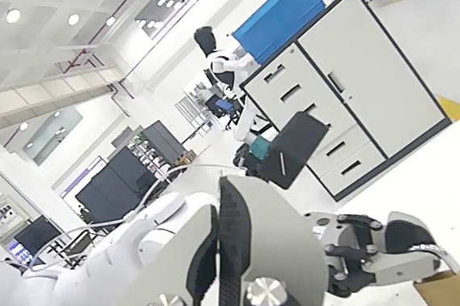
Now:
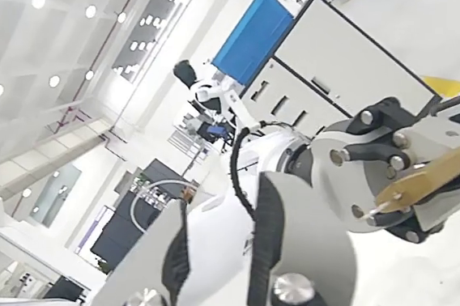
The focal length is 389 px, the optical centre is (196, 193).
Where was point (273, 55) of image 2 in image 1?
[296, 40]
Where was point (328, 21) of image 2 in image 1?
[359, 19]
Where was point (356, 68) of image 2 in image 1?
[375, 73]
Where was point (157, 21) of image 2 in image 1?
out of view
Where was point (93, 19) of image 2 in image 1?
out of view
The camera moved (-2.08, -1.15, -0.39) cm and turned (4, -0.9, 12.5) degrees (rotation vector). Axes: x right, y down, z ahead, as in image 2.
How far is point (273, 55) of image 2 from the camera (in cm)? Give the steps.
Match in image 1: (296, 40)
Lens distortion: small
Without the rotation = (296, 40) rotated by (-4, 0.9, -12.5) degrees = (268, 52)
Shift in x = 268 - 273 = -5 px, too small to triangulate
Depth by eye ≈ 168.0 cm
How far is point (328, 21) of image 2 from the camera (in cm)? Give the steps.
Match in image 1: (359, 19)
Lens distortion: small
Without the rotation = (359, 19) rotated by (-4, 0.9, -12.5) degrees = (323, 19)
Shift in x = 323 - 328 = -5 px, too small to triangulate
Depth by eye ≈ 163.0 cm
